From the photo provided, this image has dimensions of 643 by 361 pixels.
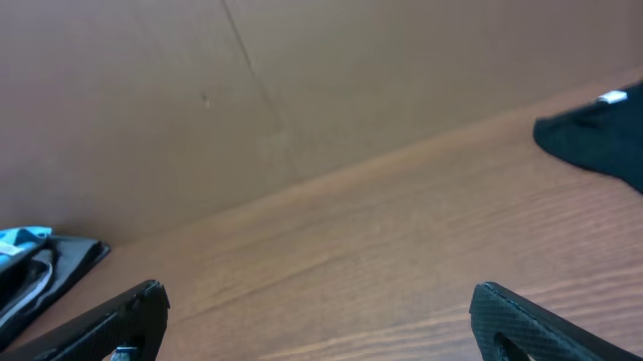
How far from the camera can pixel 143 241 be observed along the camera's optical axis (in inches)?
27.99

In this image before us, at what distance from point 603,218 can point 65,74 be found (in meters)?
0.786

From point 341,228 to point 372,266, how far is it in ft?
0.322

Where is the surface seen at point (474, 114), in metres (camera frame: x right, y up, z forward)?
(0.283, 0.117, 0.588)

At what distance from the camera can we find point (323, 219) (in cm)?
50.2

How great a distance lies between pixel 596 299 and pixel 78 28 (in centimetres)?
74.7

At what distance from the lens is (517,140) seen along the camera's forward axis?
482mm

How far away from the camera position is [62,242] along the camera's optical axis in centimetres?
68.9

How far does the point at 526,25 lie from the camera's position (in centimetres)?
52.1

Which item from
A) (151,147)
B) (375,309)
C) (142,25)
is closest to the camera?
(375,309)

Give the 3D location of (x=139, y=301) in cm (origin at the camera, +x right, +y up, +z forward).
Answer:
(-4.5, -3.1, 8.1)

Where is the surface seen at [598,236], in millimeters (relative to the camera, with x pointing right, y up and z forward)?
(254, -52, 293)

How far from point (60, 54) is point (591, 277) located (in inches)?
30.42

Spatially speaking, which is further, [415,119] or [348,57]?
[415,119]

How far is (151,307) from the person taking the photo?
0.087 meters

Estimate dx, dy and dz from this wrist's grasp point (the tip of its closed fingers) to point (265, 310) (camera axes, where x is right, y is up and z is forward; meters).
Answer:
(-0.061, -0.117, 0.281)

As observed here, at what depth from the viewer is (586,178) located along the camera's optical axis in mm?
360

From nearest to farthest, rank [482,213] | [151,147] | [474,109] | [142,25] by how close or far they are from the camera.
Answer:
[482,213]
[142,25]
[474,109]
[151,147]

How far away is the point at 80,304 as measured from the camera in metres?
0.565

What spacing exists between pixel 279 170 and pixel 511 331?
1.910ft

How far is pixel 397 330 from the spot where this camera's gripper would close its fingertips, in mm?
231

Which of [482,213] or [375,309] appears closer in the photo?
[375,309]

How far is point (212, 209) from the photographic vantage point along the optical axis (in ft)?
2.244

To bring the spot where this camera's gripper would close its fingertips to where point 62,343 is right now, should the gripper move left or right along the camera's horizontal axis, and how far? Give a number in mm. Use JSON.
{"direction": "left", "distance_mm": 46}

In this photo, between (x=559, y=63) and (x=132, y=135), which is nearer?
(x=559, y=63)

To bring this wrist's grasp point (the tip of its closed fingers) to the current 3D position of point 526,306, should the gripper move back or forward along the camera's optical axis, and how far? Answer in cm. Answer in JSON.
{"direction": "back", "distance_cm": 2.1}
